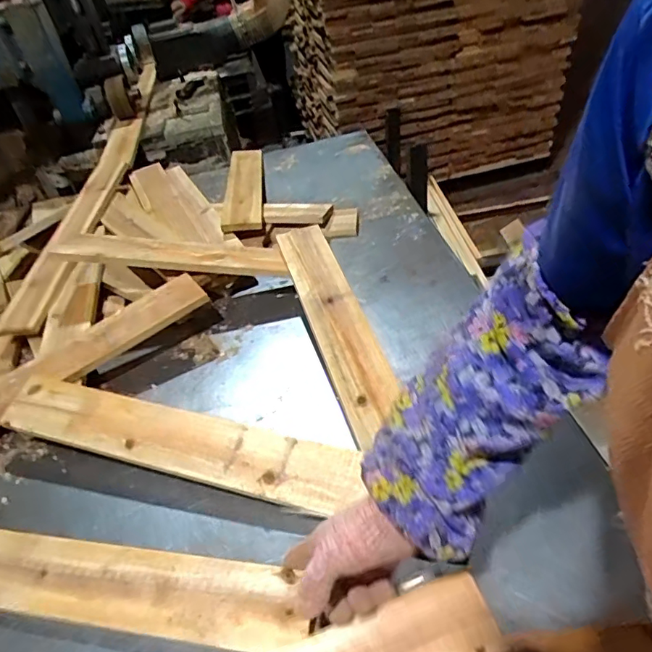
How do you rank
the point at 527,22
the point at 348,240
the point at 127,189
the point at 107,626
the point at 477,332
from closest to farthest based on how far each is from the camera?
the point at 477,332 < the point at 107,626 < the point at 348,240 < the point at 127,189 < the point at 527,22

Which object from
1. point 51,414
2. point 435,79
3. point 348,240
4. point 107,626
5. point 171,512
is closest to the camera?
point 107,626

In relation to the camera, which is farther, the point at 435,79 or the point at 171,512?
the point at 435,79

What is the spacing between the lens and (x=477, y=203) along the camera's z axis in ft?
8.339

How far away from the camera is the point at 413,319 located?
0.831m

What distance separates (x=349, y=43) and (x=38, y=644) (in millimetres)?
2105

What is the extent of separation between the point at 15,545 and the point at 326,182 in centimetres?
95.4

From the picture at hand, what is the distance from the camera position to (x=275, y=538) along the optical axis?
57.6cm

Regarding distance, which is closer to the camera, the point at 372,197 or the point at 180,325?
the point at 180,325

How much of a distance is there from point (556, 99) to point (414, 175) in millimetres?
1400

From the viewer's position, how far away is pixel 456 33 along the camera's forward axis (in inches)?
77.86

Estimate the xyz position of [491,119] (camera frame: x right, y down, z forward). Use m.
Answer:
(0.715, -0.890, 2.231)

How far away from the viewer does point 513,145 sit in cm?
226.9

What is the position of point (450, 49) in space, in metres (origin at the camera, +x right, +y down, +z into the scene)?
(0.480, -1.069, 1.999)

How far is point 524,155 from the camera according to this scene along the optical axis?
7.532 feet

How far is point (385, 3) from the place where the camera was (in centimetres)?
204.7

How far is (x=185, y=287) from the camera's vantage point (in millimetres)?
835

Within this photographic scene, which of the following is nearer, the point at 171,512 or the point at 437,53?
the point at 171,512

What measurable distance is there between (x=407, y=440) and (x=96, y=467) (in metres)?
0.453

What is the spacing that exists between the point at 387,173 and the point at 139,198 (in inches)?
22.48

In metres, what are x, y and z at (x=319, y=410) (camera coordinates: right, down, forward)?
(-0.009, 0.118, 0.720)

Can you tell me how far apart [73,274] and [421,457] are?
0.735 metres

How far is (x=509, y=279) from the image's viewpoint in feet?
1.286
